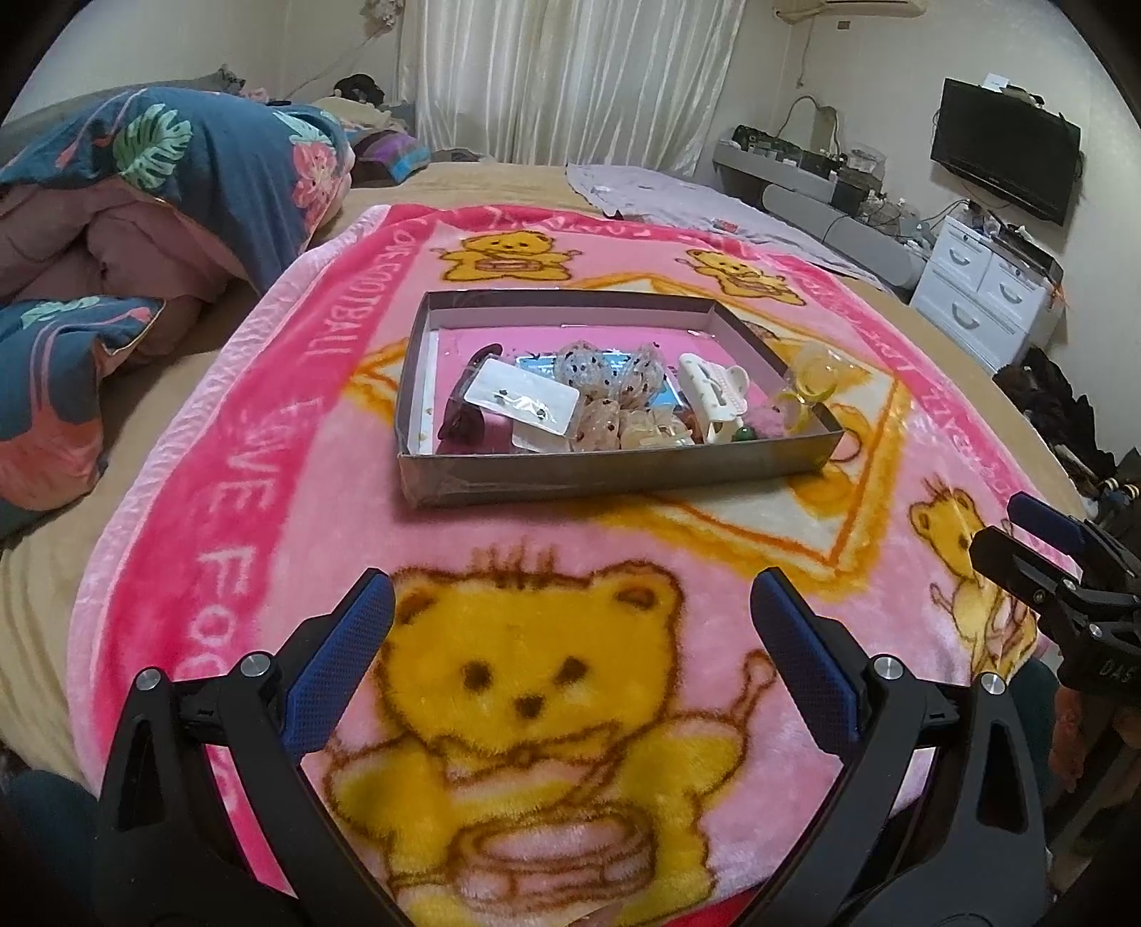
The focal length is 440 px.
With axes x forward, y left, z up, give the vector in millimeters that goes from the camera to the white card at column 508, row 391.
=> (265, 37, 39)
